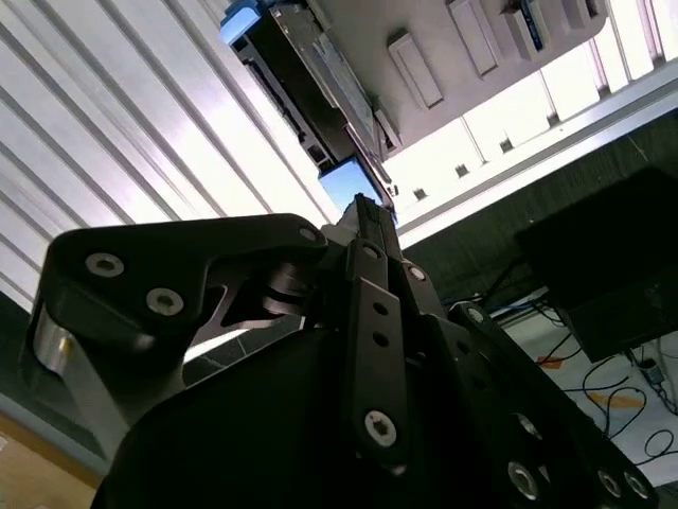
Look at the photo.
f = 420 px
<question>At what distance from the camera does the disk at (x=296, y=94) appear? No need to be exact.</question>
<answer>7 inches or so.</answer>
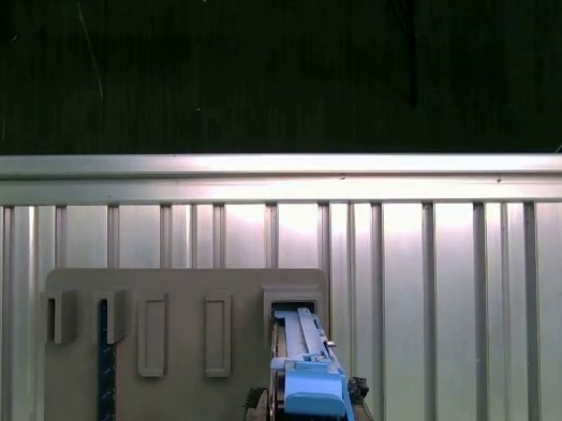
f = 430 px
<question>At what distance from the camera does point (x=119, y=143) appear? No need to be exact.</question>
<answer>44 inches or so.</answer>
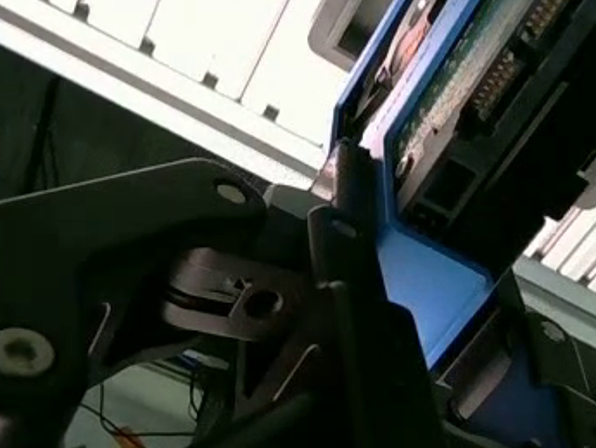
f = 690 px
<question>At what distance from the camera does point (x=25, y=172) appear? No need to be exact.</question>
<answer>54 inches or so.</answer>
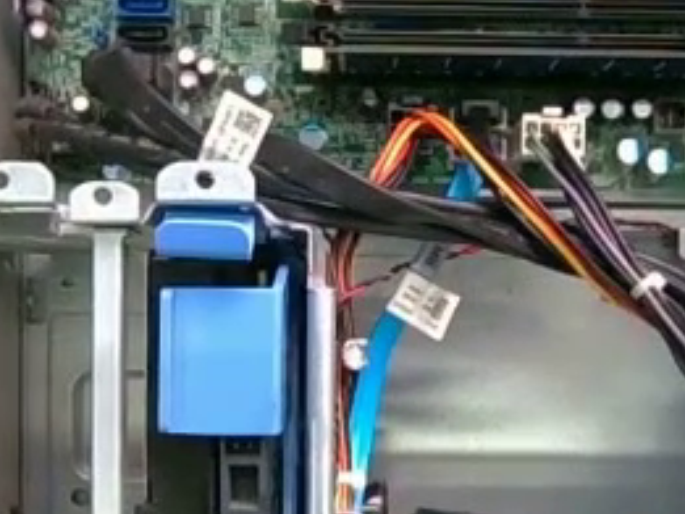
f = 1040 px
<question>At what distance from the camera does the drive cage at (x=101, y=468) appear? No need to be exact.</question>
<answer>7 inches or so.</answer>
